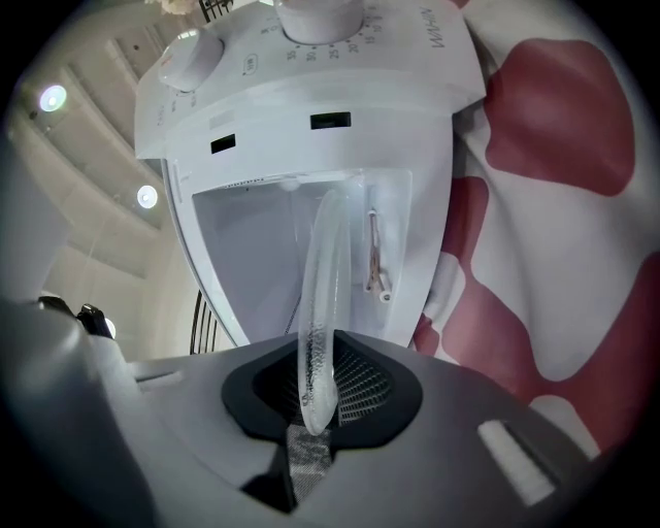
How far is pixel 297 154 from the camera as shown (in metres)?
0.09

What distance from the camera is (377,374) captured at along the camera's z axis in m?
0.07

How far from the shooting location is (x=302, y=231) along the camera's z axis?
391mm

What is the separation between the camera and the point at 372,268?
10.76 inches

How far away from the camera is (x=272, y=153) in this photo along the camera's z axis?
0.09m

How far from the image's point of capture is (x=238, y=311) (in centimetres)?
16.7

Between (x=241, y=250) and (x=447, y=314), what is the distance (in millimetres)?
225

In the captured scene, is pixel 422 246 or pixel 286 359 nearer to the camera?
pixel 286 359

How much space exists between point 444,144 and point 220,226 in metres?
0.20

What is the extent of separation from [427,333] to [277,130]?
218 mm

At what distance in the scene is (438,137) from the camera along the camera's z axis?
0.232 ft

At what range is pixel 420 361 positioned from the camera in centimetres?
6.7

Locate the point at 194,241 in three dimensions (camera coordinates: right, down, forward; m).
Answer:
(-0.128, -0.018, 0.118)

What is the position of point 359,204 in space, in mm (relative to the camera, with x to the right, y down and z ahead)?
(65, -129, 340)

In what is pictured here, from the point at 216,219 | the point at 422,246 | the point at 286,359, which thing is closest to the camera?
the point at 286,359

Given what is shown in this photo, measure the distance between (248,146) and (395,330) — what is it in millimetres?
206

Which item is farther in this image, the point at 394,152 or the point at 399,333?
the point at 399,333
